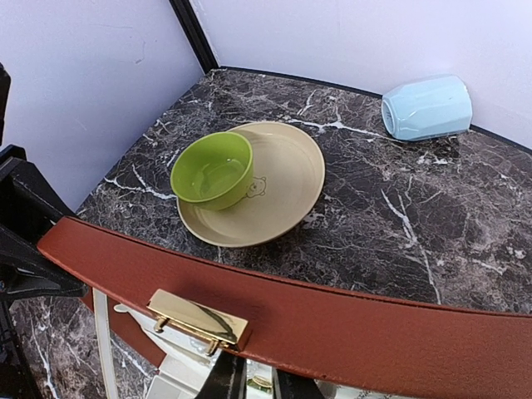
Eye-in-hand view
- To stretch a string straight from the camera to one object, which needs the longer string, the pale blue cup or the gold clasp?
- the pale blue cup
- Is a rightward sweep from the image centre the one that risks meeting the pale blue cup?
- yes
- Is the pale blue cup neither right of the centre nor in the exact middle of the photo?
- no
